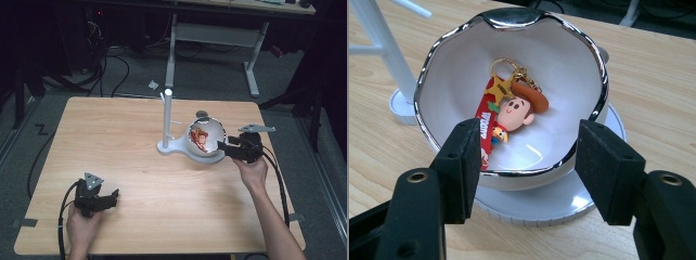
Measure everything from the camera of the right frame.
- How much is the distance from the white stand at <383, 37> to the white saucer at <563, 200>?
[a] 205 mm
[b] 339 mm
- [a] 205 mm
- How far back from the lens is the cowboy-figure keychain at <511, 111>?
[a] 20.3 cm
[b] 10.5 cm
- [a] 20.3 cm
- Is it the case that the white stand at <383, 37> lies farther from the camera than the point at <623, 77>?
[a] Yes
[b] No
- [b] No
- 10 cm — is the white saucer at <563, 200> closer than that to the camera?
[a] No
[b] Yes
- [a] No
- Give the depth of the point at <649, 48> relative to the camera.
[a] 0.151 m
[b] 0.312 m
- [b] 0.312 m
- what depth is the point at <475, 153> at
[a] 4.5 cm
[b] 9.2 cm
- [b] 9.2 cm
